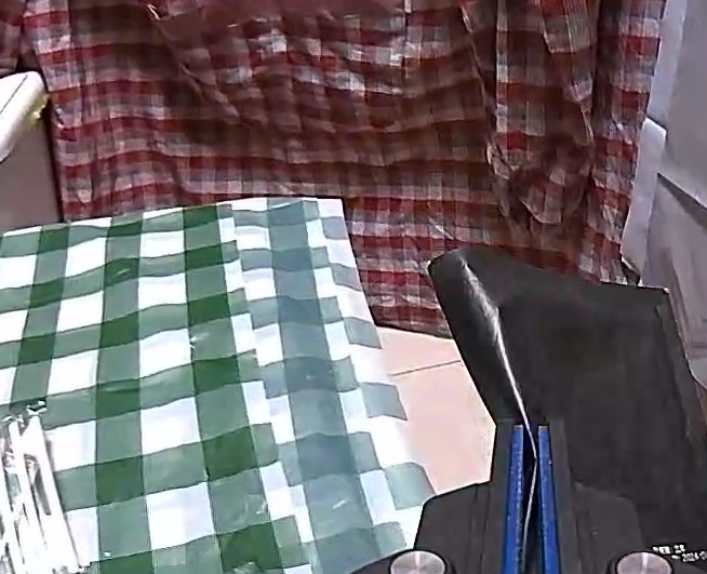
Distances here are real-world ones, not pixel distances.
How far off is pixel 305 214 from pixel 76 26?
18.16 inches

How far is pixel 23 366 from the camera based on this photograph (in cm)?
38.1

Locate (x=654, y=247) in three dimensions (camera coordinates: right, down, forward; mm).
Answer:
(243, -33, 501)

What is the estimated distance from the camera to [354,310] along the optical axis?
41.2 centimetres

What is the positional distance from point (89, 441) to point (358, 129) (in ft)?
1.56

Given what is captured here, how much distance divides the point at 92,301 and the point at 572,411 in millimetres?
374

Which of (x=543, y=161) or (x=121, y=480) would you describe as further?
(x=543, y=161)

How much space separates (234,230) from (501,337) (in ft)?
1.21

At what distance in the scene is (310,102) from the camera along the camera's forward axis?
2.329 ft

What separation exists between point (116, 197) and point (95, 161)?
57 millimetres

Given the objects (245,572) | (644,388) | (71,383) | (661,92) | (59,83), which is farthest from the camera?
(59,83)

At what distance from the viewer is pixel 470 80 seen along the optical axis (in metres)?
0.62

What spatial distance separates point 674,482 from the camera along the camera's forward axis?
12.8cm

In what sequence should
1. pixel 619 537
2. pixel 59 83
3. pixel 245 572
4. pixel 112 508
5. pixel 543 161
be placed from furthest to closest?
pixel 59 83 → pixel 543 161 → pixel 112 508 → pixel 245 572 → pixel 619 537

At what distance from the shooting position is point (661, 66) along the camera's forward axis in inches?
17.77

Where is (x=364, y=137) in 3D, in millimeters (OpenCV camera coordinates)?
(9, -162, 719)

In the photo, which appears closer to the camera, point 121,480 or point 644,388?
point 644,388

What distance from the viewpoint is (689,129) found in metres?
0.43

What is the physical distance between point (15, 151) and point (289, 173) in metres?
0.33

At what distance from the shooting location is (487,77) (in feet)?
1.87

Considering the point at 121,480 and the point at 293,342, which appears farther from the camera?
the point at 293,342

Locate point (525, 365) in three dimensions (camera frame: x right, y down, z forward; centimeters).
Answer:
(3.4, 1.6, 13.0)

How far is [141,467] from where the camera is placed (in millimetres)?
319
